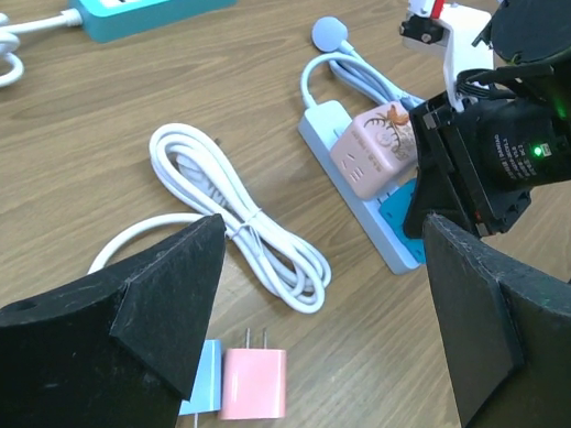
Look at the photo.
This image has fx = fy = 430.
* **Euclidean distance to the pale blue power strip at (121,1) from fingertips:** 33.0 centimeters
